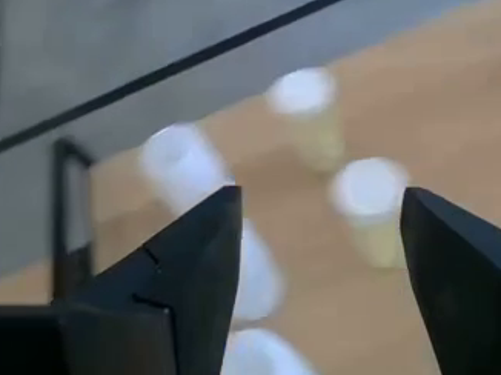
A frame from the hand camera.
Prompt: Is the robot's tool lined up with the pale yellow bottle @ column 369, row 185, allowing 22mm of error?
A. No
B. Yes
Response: A

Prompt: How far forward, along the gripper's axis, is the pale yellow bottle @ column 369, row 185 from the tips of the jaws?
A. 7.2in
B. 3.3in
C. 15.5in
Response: B

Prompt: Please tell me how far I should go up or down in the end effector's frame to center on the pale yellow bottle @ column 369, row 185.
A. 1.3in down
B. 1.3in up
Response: A

